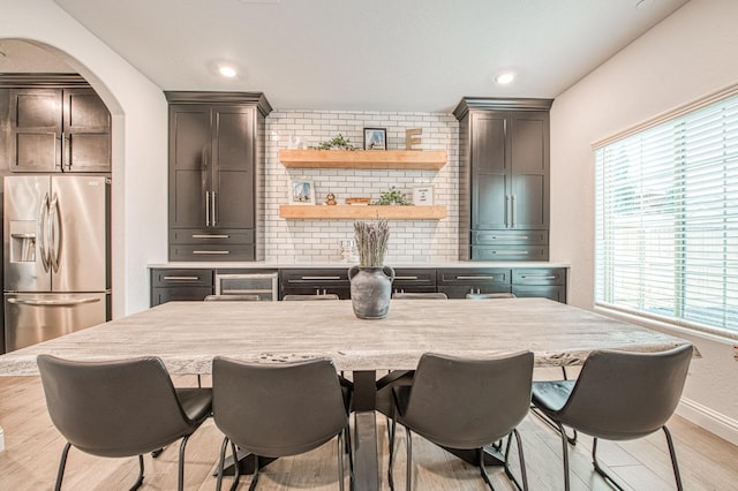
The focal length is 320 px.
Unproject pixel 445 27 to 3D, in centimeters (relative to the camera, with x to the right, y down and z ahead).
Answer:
(55, -156, 227)

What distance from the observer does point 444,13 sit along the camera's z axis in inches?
84.1

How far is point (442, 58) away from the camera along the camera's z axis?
2.66m

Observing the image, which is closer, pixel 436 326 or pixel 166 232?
pixel 436 326

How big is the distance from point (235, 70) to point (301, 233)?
1.73 meters

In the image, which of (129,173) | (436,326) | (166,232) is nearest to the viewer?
(436,326)

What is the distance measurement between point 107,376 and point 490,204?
3402 millimetres

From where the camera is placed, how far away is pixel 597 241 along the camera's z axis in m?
2.87

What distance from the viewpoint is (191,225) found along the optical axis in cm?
336

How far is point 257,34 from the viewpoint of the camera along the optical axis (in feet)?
7.75

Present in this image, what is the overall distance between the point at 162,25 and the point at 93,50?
2.01 ft

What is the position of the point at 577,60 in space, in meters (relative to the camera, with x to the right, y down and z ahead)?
(1.76, -1.56, 2.70)

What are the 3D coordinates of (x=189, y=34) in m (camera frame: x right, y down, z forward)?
(-1.33, -1.57, 2.37)

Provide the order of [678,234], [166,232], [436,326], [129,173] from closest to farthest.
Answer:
[436,326] < [678,234] < [129,173] < [166,232]

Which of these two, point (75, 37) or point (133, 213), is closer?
point (75, 37)

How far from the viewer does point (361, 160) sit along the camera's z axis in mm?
3439

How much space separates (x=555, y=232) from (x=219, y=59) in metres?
3.64

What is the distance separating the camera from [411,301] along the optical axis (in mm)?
1955

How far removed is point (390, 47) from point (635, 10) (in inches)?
64.7

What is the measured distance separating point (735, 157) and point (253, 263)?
11.9 feet

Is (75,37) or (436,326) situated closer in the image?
(436,326)

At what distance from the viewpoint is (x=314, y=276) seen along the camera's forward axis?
3135mm

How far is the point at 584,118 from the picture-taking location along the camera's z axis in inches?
119
